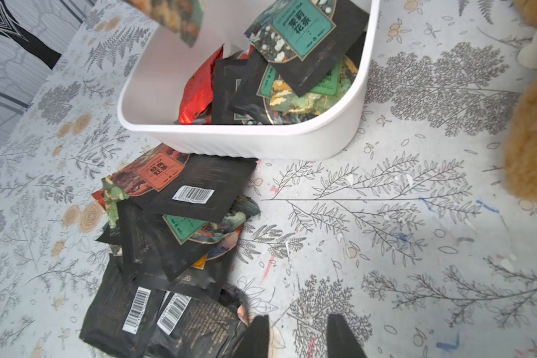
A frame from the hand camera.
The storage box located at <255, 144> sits 5.3 inches from the gripper's fingertips.
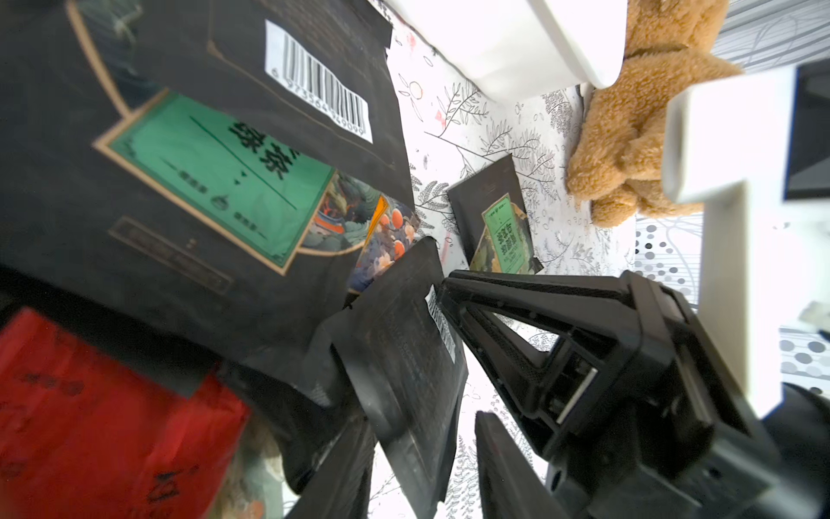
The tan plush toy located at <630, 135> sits 11.5 inches from the gripper's fingertips.
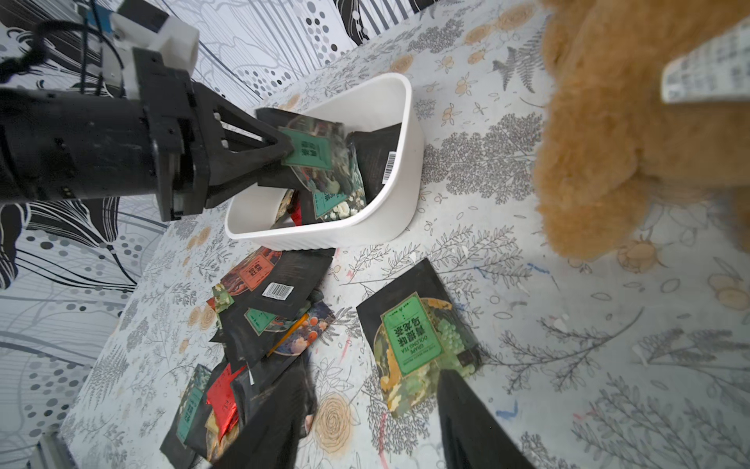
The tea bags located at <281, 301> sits 7.6 inches from the gripper's fingertips.
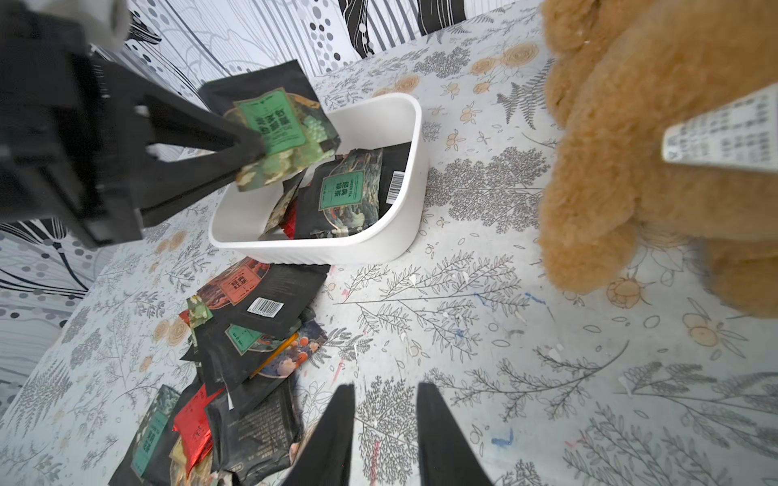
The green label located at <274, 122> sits 7.6 inches from the gripper's fingertips.
